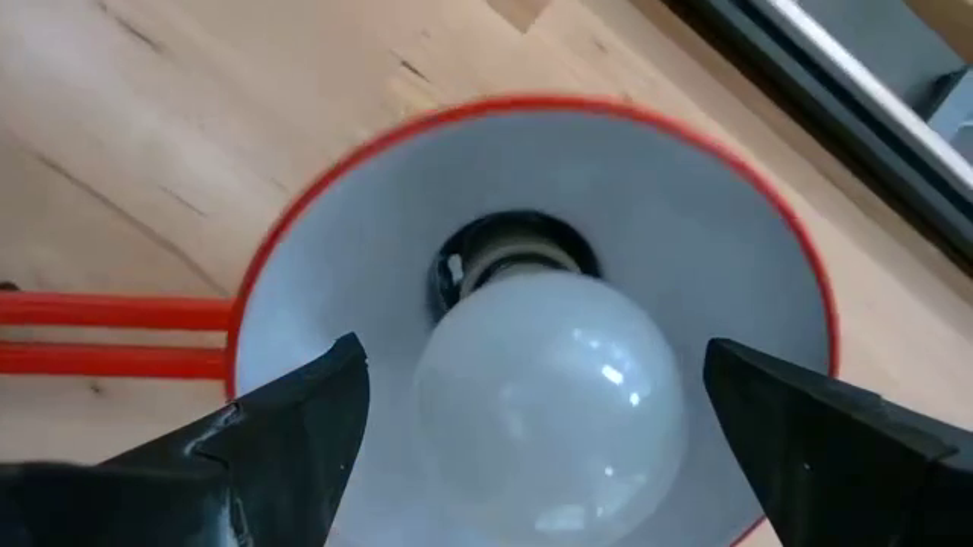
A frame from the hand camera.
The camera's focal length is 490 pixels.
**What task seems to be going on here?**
The gripper seems to be reaching in to grasp the bulb, perhaps to screw it in or take it out.

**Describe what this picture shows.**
Two black gripper fingers are on either side of a round white bulb inside a white, red-rimmed lamp shade, with a light wooden surface behind it.

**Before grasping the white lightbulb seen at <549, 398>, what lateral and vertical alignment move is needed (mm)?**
right: 0 mm, down: 2 mm

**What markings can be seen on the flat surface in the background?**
It has wood grain with a few dark streaks and small dark marks.

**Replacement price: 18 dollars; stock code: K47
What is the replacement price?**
The replacement price is 18 dollars.

